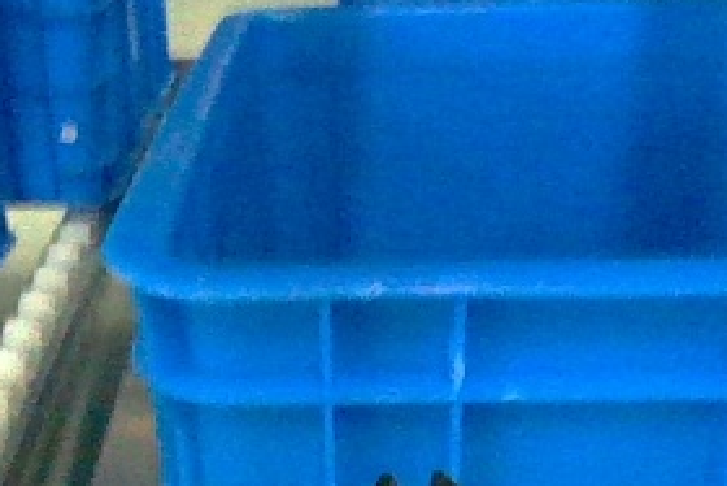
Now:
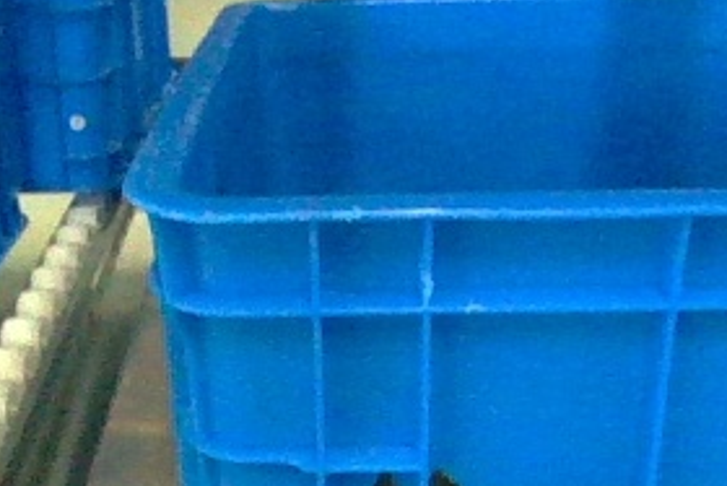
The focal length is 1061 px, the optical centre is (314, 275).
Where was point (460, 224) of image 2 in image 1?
[499, 303]
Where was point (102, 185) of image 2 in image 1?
[96, 201]
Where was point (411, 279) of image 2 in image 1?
[439, 362]
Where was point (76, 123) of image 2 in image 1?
[67, 135]
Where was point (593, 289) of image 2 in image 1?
[652, 375]
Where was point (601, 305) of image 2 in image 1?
[662, 394]
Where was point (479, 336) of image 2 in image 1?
[517, 424]
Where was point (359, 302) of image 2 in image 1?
[378, 390]
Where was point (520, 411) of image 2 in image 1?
out of view
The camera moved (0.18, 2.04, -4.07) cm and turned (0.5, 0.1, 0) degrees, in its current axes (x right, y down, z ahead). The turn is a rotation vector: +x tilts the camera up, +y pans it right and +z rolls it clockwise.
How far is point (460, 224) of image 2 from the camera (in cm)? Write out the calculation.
Match in image 1: (499, 303)
Lens distortion: small
Corrected for the turn = (499, 303) rotated by (-0.5, -0.1, 0) degrees = (497, 312)
Disparity in y = 312 − 224 = 88 px
Pixels from centre = 312 − 275 = 37 px
Depth = (focal length × move down − pixels from centre × move ahead) / disparity = (1061 × 2.04 − 37 × (-4.07)) / 88 = (2164.44 − (-150.59)) / 88 = 2315.03 / 88 = 26.3 cm
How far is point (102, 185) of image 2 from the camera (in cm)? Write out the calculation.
Match in image 1: (96, 201)
Lens distortion: small
Corrected for the turn = (96, 201) rotated by (-0.5, -0.1, 0) degrees = (94, 210)
Disparity in y = 210 − 185 = 25 px
Pixels from centre = 210 − 275 = -65 px
Depth = (focal length × move down − pixels from centre × move ahead) / disparity = (1061 × 2.04 − (-65) × (-4.07)) / 25 = (2164.44 − 264.55) / 25 = 1899.89 / 25 = 76.0 cm
